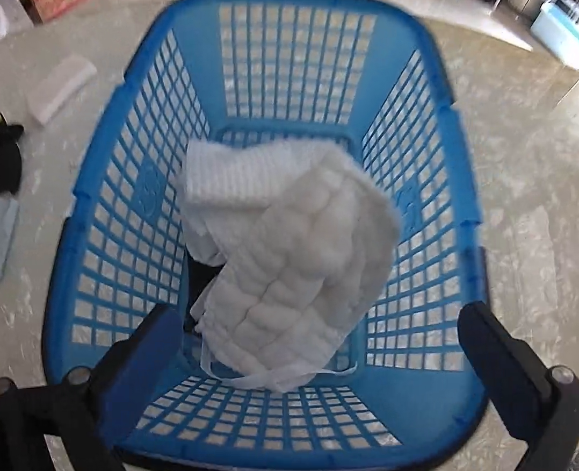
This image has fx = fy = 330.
- white quilted cloth visible: yep
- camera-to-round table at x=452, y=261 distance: round table not visible
